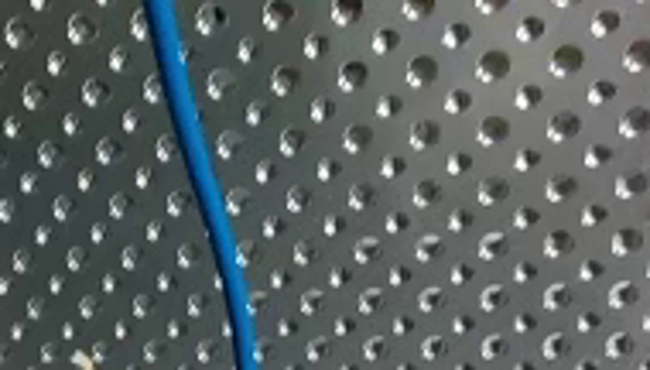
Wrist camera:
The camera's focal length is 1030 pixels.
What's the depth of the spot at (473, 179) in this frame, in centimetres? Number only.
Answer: 32.3
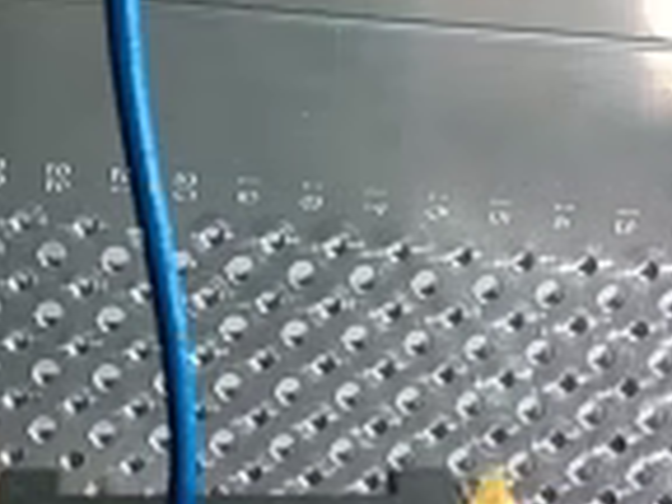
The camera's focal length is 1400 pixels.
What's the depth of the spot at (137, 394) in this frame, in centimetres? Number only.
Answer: 45.3
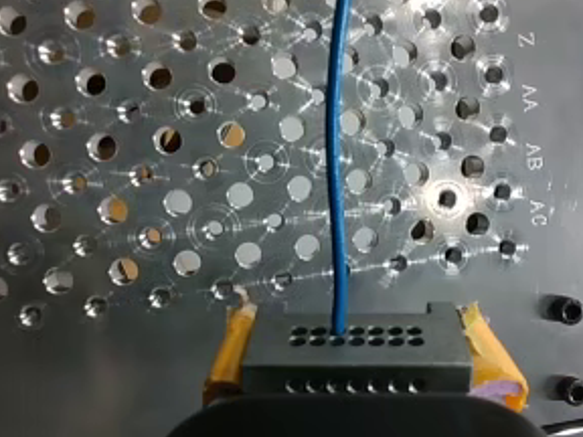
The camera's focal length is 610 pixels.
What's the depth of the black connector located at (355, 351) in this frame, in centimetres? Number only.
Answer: 10.6
